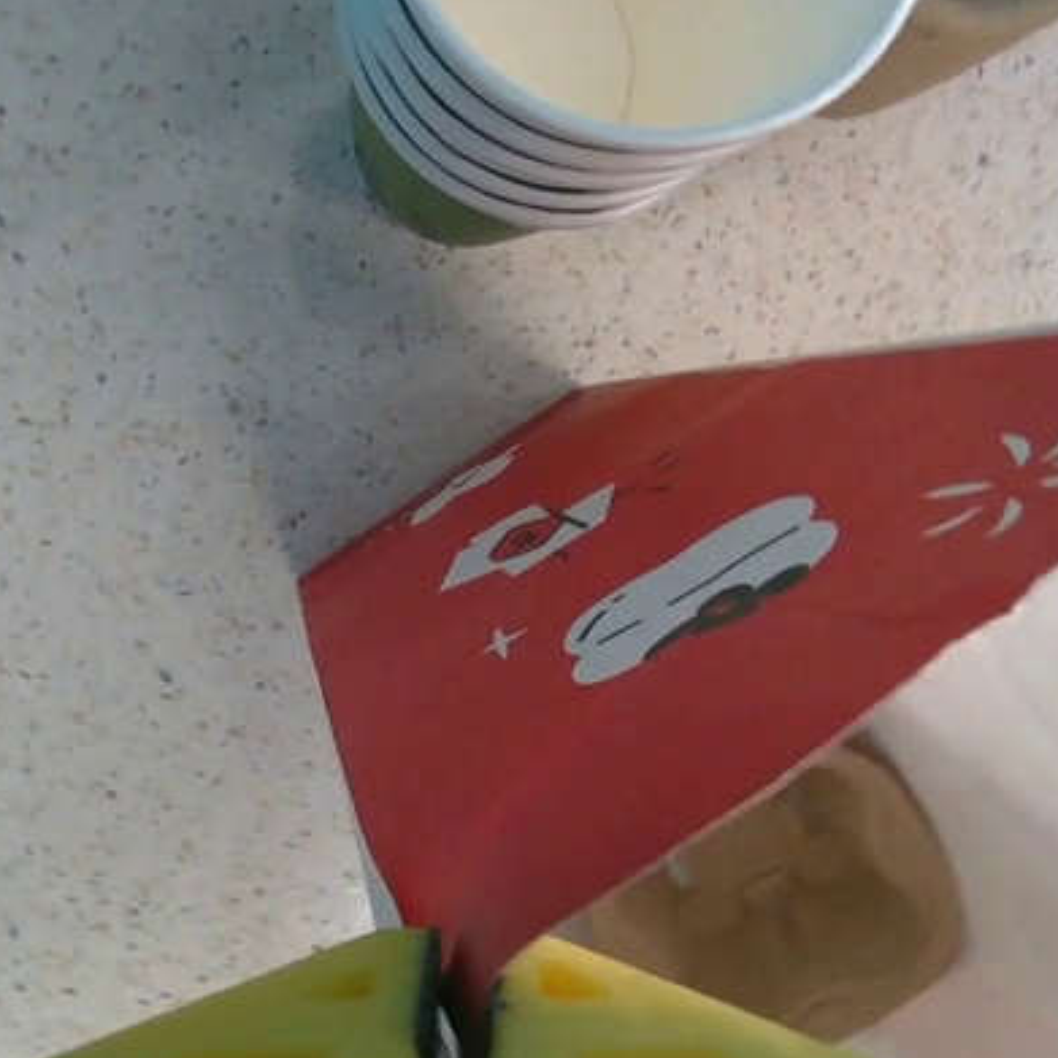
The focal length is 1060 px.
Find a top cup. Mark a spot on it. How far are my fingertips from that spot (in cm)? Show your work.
Where the fingertips would meet: pixel (455, 980), depth ≈ 9.3 cm
Top cup: pixel (612, 47), depth ≈ 30.1 cm
Ahead = object depth - fingertip depth = 30.1 - 9.3 = 20.8 cm
Right of the fingertips ≈ 4.8 cm
Down from the fingertips ≈ -19.2 cm
Distance = sqrt(ahead^2 + right^2 + down^2) = sqrt(20.8^2 + 4.8^2 + (-19.2)^2) = 28.7 cm
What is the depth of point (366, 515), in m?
0.331
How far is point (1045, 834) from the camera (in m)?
0.374
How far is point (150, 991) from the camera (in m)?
0.342
